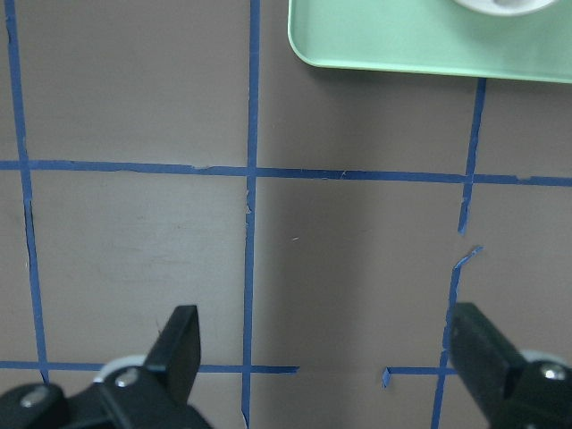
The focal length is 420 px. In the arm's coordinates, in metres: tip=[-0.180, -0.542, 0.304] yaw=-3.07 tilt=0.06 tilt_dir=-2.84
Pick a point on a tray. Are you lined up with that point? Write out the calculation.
Tray: pixel (416, 36)
Where the gripper would land: (293, 195)
Offset right in the picture ≈ 0.127 m
Offset up in the picture ≈ 0.161 m
Picture right, in the arm's axes = (cos(yaw), sin(yaw)) = (cos(-3.07), sin(-3.07)) = (-0.997, -0.072)
Picture up, in the arm's axes = (-sin(yaw), cos(yaw)) = (0.072, -0.997)
Move = offset right × picture right + offset up × picture up = 0.127 × (-0.997, -0.072) + 0.161 × (0.072, -0.997) = (-0.115, -0.170) m
Target = tip + move = (-0.180, -0.542) + (-0.115, -0.170) = (-0.295, -0.712) m
Distance to move = √((-0.115)² + (-0.170)²) = 0.205 m
Lined up (within 0.02 m)? 0.205 ≥ 0.02, so no
